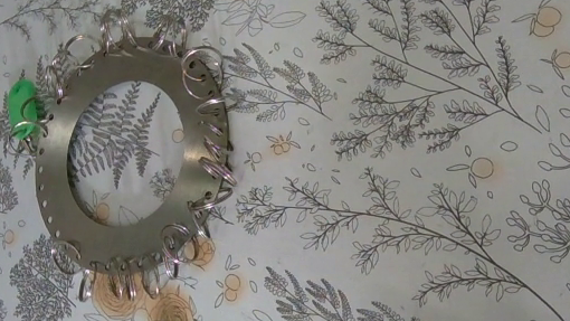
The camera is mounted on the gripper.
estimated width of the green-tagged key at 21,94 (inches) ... 0.8
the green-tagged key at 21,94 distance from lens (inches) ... 11.4
